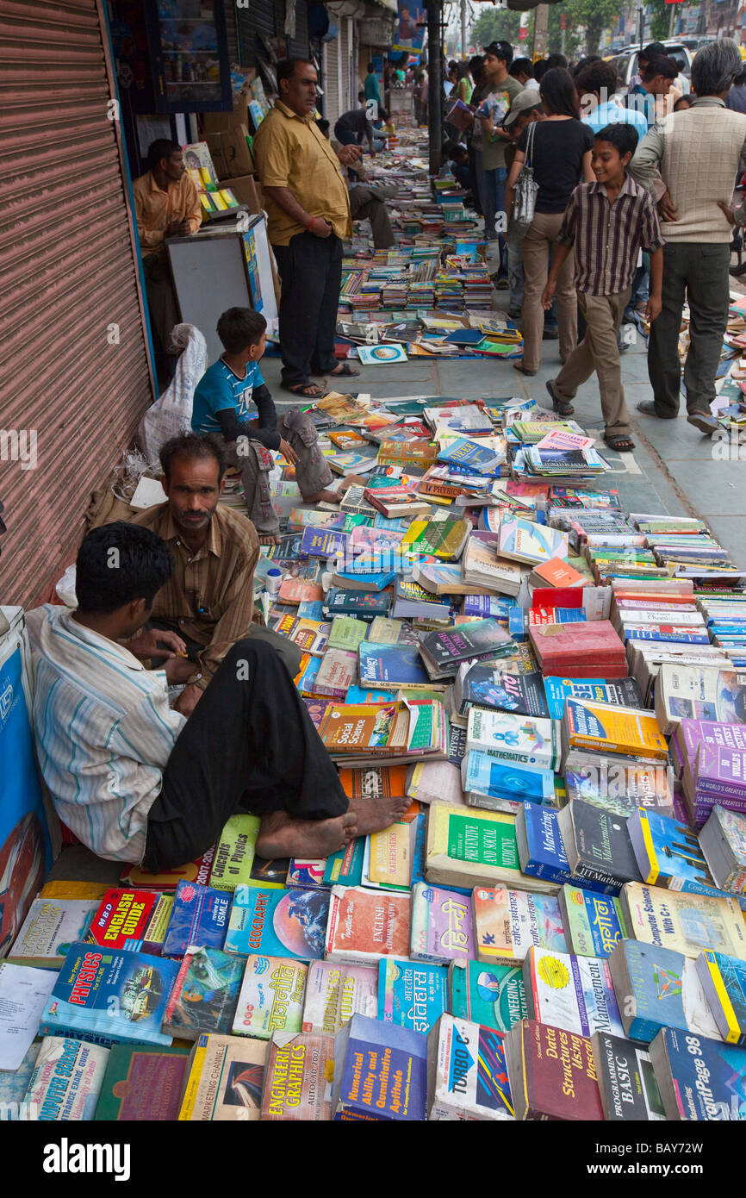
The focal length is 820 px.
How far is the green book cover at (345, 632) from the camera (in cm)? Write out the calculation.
Edge pixels: (330, 629), (365, 637)
True span ≈ 13.1 cm
Apparent span = √((365 − 330)² + (637 − 629)²) = 36 px
Distance = focal length × true span ÷ apparent span = 820 × 13.1 ÷ 36 = 298.4 cm
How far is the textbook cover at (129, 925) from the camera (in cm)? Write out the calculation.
Edge pixels: (94, 916), (167, 926)
True span ≈ 17.4 cm
Apparent span = √((167 − 94)² + (926 − 916)²) = 74 px
Distance = focal length × true span ÷ apparent span = 820 × 17.4 ÷ 74 = 192.8 cm
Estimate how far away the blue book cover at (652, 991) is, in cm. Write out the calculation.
Edge pixels: (647, 944), (647, 1043)
True span ≈ 20.3 cm
Apparent span = 1043 − 944 = 99 px
Distance = focal length × true span ÷ apparent span = 820 × 20.3 ÷ 99 = 168.1 cm
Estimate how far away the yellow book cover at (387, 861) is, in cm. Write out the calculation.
Edge pixels: (394, 823), (394, 890)
True span ≈ 17.4 cm
Apparent span = 890 − 823 = 67 px
Distance = focal length × true span ÷ apparent span = 820 × 17.4 ÷ 67 = 213.0 cm
